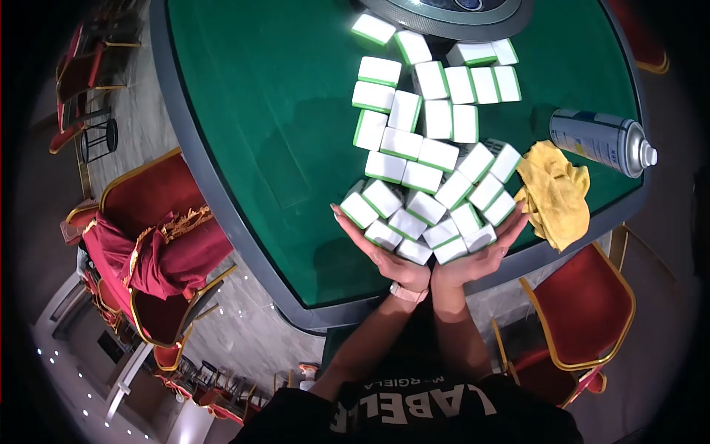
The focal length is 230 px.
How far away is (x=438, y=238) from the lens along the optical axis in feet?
0.894

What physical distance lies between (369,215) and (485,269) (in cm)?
15.3

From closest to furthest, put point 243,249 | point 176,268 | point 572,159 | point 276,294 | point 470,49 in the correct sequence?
point 470,49 < point 572,159 < point 243,249 < point 276,294 < point 176,268

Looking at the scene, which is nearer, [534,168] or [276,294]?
[534,168]

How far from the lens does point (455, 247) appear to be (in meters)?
0.276

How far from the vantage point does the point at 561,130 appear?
0.202m

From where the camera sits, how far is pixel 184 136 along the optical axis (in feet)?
0.979

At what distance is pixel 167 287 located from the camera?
0.440 meters

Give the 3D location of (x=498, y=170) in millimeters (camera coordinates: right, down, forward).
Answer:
(156, -62, 223)

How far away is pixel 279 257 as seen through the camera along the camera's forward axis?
0.396 meters

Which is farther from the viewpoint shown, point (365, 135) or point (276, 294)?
point (276, 294)

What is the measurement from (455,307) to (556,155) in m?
0.274

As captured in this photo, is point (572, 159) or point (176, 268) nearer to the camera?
point (572, 159)

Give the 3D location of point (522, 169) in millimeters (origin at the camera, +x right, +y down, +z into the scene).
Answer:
(230, -79, 261)

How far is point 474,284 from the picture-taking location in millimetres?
384

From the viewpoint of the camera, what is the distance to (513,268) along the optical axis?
0.343 metres

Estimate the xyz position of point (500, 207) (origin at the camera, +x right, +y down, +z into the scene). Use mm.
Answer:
(168, -21, 241)

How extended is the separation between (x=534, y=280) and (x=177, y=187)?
6.928ft

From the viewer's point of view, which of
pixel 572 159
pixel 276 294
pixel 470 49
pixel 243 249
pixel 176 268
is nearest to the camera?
pixel 470 49

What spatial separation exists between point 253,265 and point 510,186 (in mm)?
473

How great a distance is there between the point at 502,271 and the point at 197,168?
0.588 m

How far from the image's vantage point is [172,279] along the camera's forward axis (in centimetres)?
47.4

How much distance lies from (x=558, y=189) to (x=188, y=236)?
88.8cm
